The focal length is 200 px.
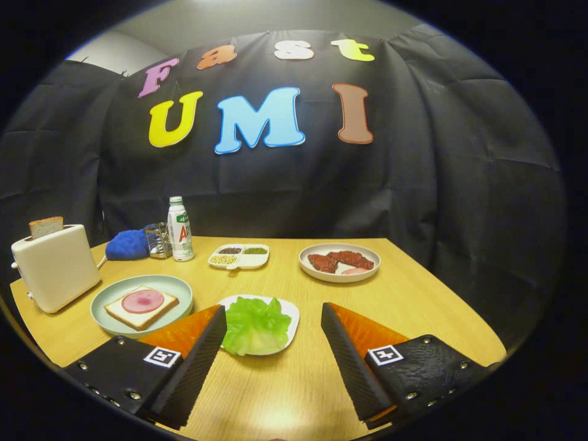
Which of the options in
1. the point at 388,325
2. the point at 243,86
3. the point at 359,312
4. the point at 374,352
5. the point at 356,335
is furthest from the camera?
the point at 243,86

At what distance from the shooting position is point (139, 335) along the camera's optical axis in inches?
5.72

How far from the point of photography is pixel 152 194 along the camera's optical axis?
2.364ft

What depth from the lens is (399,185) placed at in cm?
66.7

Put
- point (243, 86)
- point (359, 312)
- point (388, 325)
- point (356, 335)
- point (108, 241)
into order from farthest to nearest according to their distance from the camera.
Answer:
point (108, 241)
point (243, 86)
point (359, 312)
point (388, 325)
point (356, 335)

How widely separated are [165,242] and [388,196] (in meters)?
0.797

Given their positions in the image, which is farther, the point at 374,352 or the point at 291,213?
the point at 291,213

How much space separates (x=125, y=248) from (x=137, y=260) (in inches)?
2.40

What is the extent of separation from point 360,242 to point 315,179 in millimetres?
295

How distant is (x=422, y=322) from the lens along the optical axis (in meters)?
0.218

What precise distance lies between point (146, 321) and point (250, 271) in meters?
0.296

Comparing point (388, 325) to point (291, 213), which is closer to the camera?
point (388, 325)

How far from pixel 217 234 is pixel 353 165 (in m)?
0.600

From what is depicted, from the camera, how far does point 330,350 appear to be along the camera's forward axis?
19.5 centimetres

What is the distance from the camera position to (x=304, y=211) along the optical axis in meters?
0.714

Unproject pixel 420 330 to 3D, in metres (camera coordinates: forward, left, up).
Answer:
(0.200, -0.196, -0.185)

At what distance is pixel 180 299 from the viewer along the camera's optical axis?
0.940 feet

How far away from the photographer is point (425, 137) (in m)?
0.587

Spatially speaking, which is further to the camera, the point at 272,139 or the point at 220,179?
the point at 220,179

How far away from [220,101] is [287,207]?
0.589m

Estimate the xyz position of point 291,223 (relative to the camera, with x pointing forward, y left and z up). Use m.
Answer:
(0.726, 0.008, -0.012)

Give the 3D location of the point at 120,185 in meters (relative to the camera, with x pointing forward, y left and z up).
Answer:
(0.703, 0.882, 0.214)

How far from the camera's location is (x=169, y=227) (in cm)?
47.1
